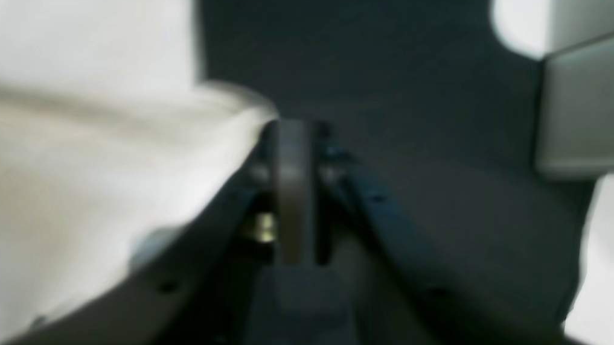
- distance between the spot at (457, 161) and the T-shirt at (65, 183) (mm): 267
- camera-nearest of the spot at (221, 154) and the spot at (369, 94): spot at (221, 154)
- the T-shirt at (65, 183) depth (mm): 173
